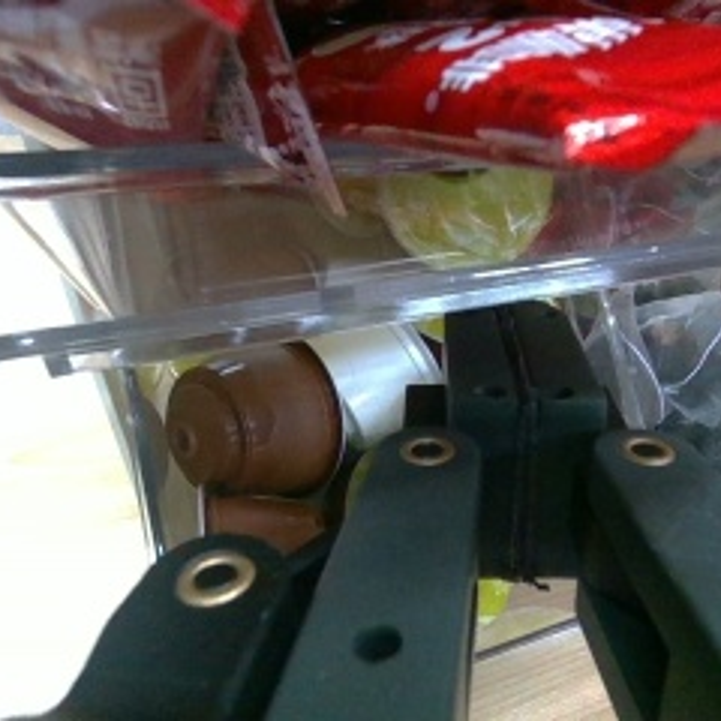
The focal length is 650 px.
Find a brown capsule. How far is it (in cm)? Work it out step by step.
Location: (256, 407)
Opposite edges: (166, 419), (340, 419)
Size in pixels = 340 - 166 = 174 px
True size ≈ 4.6 cm
Depth = focal length × true size / size in pixels = 650 × 4.6 / 174 = 17.2 cm
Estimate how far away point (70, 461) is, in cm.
24.6
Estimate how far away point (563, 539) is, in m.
0.088
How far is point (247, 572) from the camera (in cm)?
6.0
